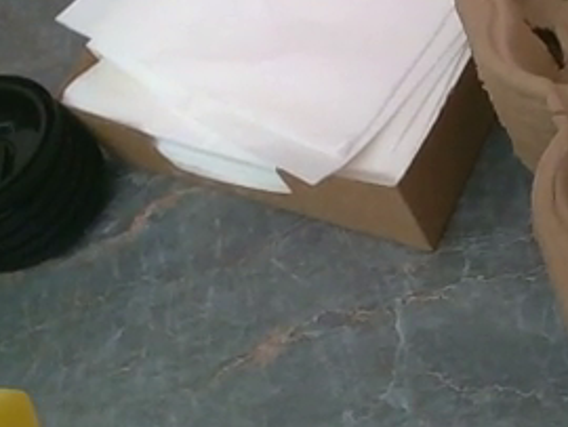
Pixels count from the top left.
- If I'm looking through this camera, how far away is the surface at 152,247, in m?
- 0.445 m
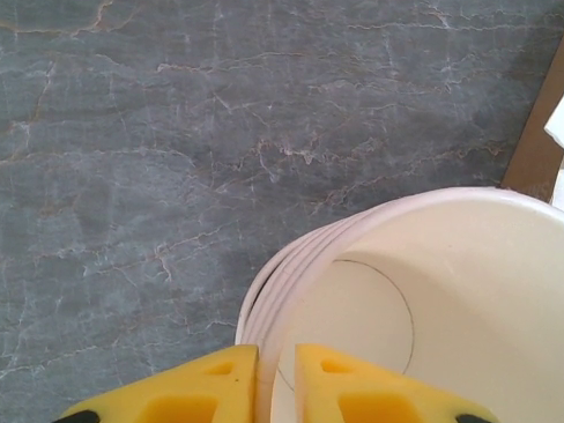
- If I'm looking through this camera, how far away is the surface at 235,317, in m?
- 0.270 m
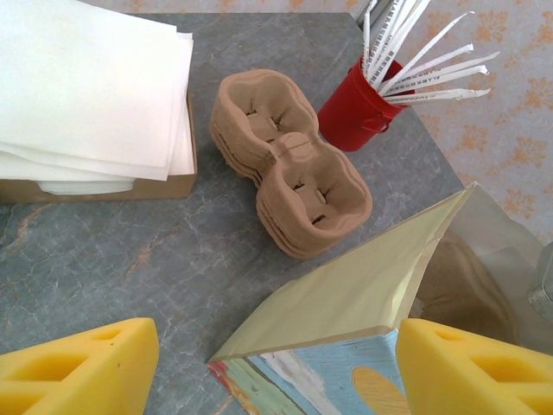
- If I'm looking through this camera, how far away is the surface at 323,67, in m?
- 0.604 m
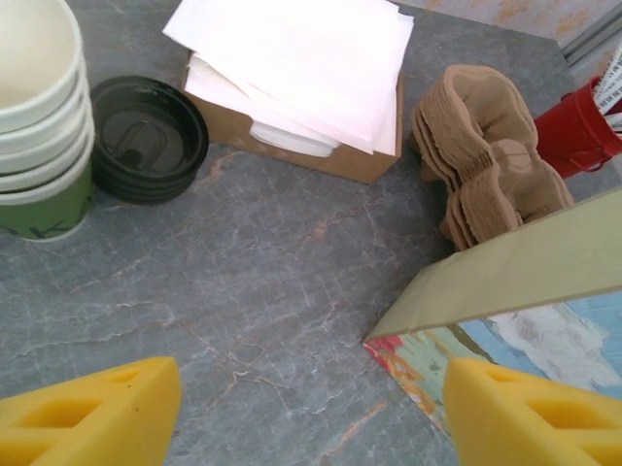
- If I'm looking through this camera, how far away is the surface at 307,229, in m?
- 0.367 m
